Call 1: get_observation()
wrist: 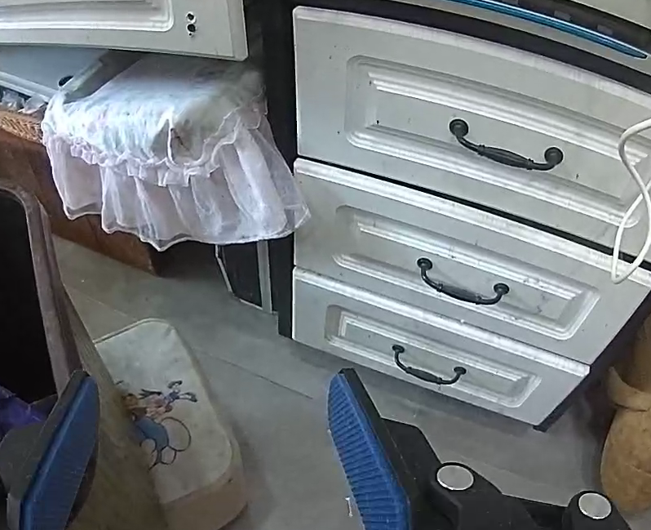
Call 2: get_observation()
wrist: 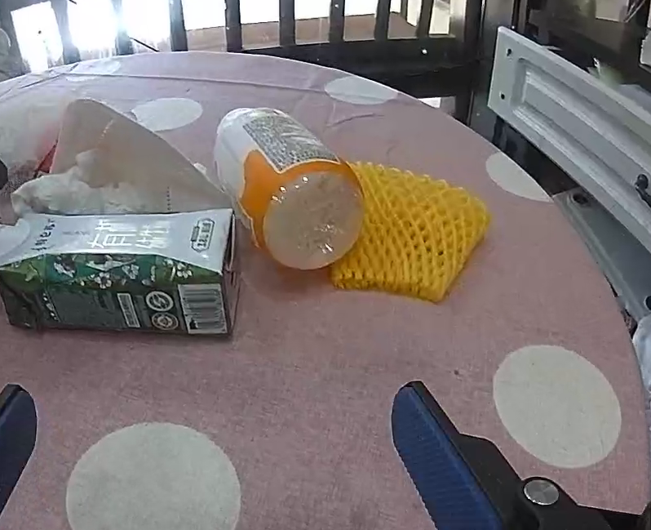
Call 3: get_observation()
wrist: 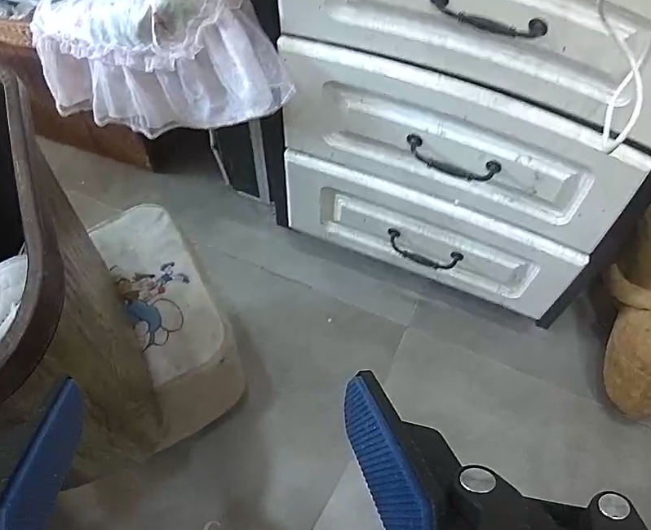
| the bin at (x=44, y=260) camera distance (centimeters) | 22 |
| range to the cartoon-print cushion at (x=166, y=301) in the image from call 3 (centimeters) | 55 |
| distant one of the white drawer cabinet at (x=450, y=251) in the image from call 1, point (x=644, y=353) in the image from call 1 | point (x=644, y=353) in the image from call 1 |
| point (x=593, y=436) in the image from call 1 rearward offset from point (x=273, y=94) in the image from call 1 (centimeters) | 25 |
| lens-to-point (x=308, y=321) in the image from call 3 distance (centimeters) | 80 |
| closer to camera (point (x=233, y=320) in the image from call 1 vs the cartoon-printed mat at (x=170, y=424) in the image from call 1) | cartoon-printed mat at (x=170, y=424) in the image from call 1 |
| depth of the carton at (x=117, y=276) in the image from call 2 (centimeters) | 21 |
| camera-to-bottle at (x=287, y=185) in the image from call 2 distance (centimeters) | 22 |
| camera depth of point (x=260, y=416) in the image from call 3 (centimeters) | 71 |
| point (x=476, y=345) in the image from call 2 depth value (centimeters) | 24 |
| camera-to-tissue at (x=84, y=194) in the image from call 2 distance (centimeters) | 24 |
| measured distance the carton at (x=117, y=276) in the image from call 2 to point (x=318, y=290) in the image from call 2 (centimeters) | 11 |
